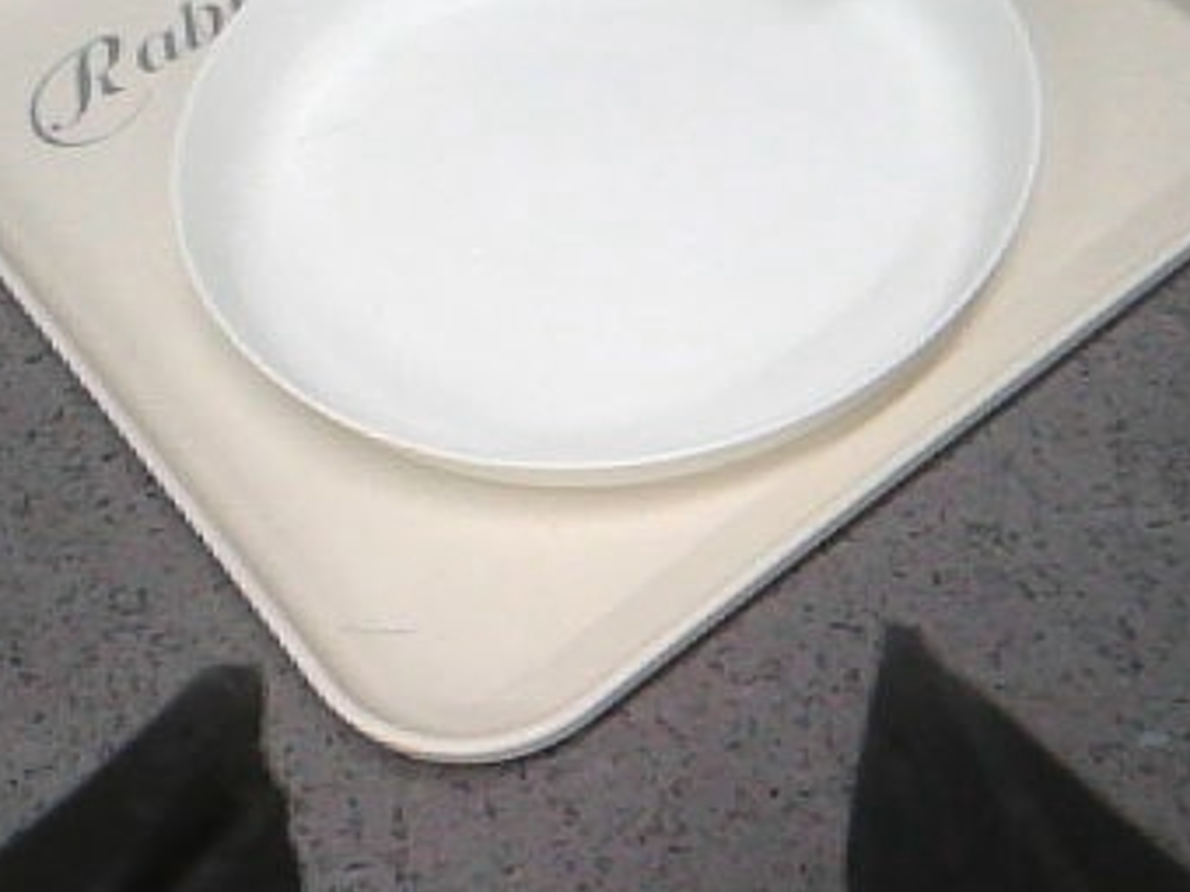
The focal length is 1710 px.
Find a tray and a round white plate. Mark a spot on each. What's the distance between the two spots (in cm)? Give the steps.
Tray: at (463, 613), depth: about 31.6 cm
Round white plate: at (610, 148), depth: about 37.9 cm
Difference across the image: about 9.9 cm
Depth difference = 37.9 - 31.6 = 6.3 cm
Distance = sqrt(difference across the image^2 + depth difference^2) = sqrt(9.9^2 + 6.3^2) = 11.7 cm
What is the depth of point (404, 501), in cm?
33.2
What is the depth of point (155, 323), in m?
0.366
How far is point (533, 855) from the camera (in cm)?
28.9
